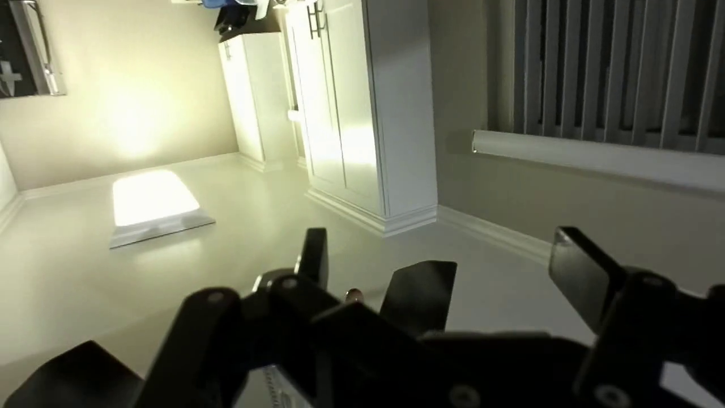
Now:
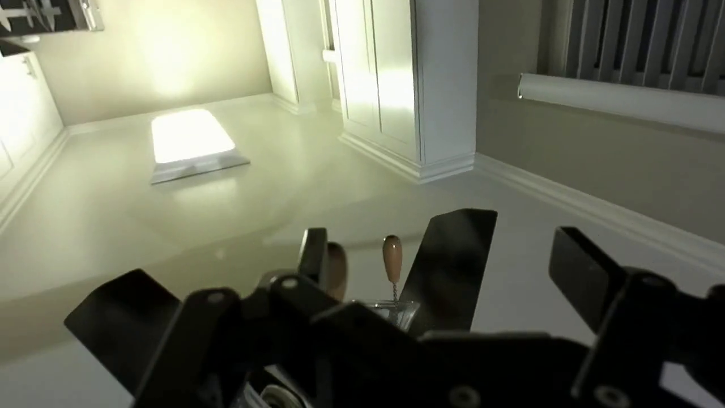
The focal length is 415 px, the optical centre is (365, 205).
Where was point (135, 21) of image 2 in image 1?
[99, 86]
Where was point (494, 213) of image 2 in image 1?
[454, 264]
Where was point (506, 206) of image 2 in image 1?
[470, 257]
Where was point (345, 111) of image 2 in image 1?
[311, 168]
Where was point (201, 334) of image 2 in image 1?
on the gripper
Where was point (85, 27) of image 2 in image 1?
[46, 92]
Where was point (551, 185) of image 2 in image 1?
[510, 233]
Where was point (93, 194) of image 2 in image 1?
[46, 262]
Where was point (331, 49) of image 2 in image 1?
[295, 109]
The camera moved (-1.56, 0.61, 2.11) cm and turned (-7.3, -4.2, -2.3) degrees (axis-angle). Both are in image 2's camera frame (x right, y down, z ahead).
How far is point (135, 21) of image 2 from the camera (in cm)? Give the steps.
Same point in image 1: (99, 86)
Lens distortion: small
With the camera's turn undone = (99, 86) rotated by (7.3, 4.2, 2.3) degrees = (135, 23)
Parallax in y = 23 - 21 = 2 px, too small to triangulate
Estimated depth ~ 358.2 cm
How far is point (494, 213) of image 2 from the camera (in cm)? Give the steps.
Same point in image 1: (454, 264)
Lens distortion: small
With the camera's turn undone = (454, 264) rotated by (7.3, 4.2, 2.3) degrees = (484, 215)
Parallax in x = 484 - 494 = -10 px
Pixels from centre = 484 - 365 = 119 px
Depth = (focal length * move right - pixels from centre * move ahead) / parallax = (415 * (-1.56) - 119 * 2.11) / (-10) = (-647.4 - 251.09) / (-10) = -898.49 / (-10) = 89.8 cm
